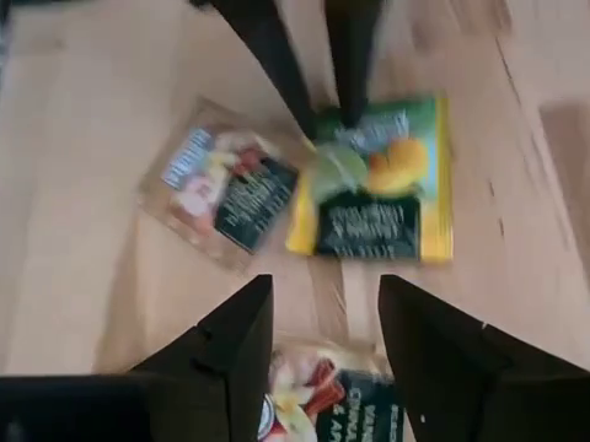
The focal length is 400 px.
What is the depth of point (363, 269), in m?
0.165
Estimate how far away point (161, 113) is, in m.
0.221
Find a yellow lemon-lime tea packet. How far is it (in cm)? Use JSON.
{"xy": [374, 192], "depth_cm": 17.3}
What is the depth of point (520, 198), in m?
0.157
